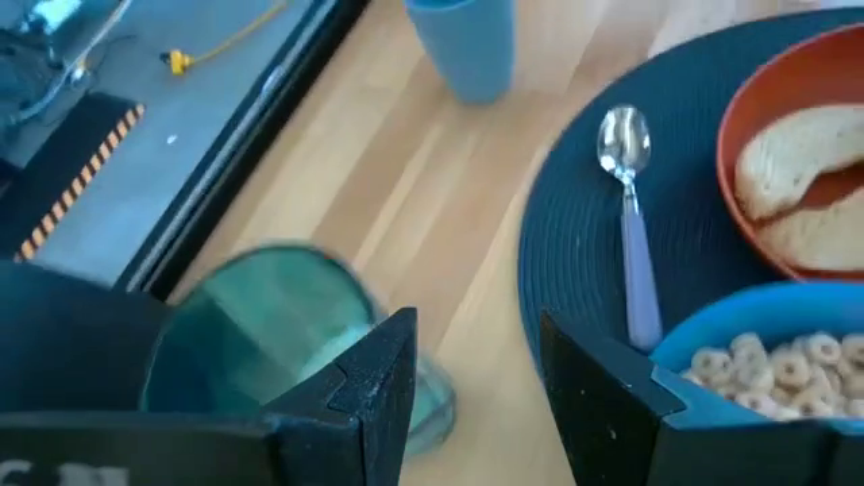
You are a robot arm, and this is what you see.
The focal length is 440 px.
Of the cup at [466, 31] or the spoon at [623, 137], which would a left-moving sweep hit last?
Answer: The cup
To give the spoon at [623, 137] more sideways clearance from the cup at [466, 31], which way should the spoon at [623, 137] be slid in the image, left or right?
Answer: Right
